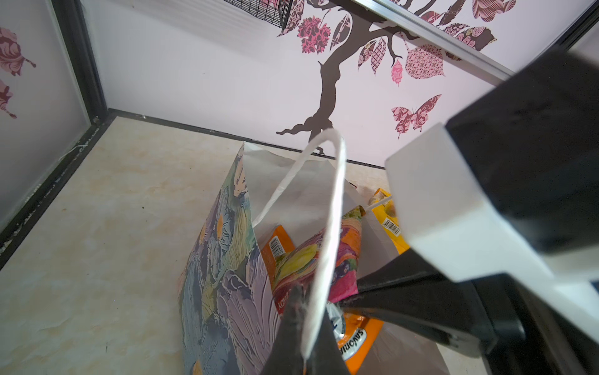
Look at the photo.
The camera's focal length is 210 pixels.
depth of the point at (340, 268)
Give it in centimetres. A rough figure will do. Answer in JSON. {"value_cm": 15}
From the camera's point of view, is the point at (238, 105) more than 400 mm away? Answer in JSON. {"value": true}
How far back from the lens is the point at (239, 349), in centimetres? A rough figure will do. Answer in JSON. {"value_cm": 13}
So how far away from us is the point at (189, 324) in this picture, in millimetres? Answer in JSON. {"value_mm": 242}
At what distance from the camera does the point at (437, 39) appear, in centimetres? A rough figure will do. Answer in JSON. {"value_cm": 56}
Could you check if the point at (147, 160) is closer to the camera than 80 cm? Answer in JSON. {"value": true}
